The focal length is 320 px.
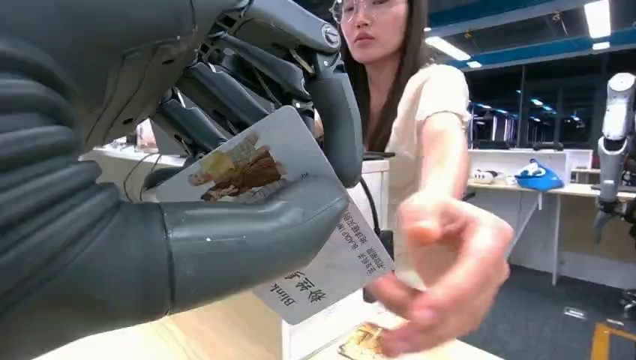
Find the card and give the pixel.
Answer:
(324, 271)

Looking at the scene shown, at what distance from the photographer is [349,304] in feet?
1.62
